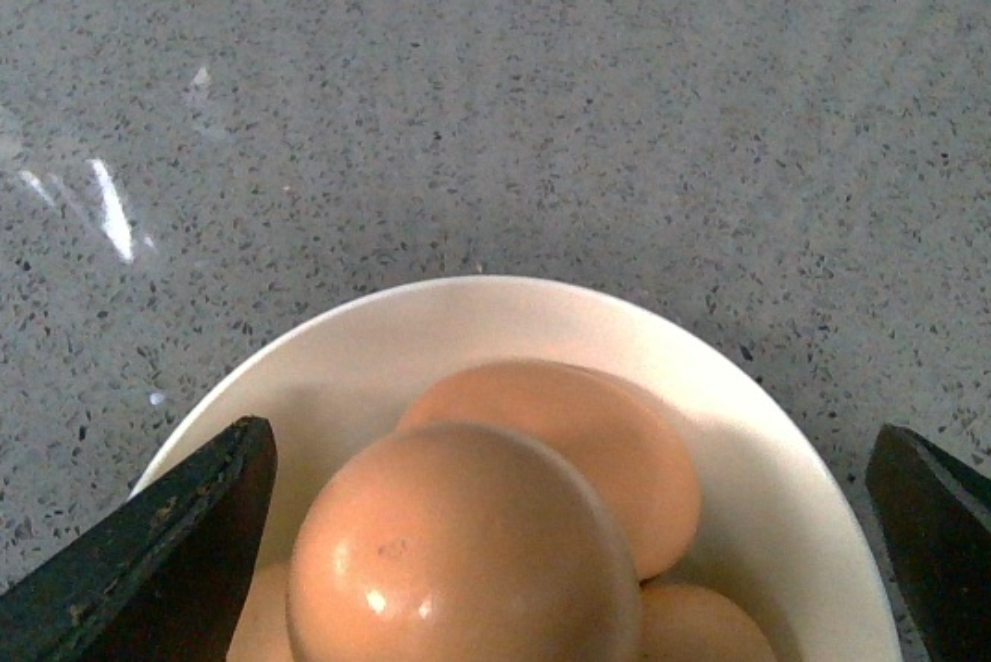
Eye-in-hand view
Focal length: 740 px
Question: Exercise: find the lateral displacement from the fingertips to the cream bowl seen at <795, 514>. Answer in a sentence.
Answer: Laterally, the cream bowl seen at <795, 514> lies away from the gripper tips by 0.040 m right.

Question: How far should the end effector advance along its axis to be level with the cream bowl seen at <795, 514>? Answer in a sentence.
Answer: The axial distance from the jaws to the cream bowl seen at <795, 514> is 0.008 m.

